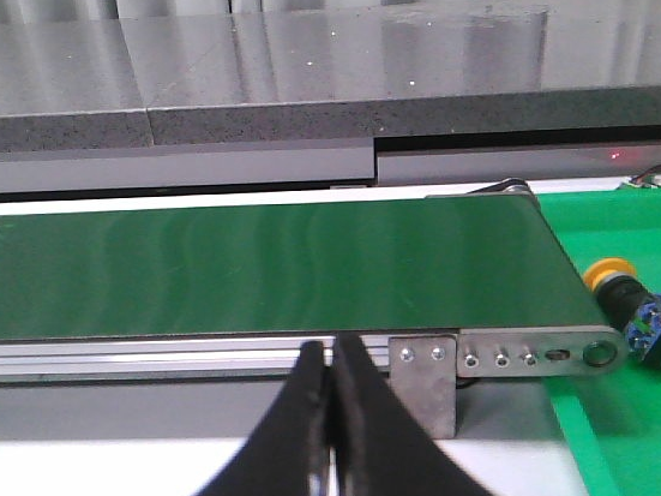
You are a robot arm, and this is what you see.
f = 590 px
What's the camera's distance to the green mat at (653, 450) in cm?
Approx. 30.8 cm.
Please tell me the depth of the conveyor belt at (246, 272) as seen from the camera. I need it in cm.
Approx. 35.5 cm.
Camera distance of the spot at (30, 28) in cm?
Approx. 103.4 cm.
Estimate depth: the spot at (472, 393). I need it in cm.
Approx. 35.5 cm.
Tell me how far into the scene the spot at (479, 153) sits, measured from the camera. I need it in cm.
Approx. 60.0 cm.
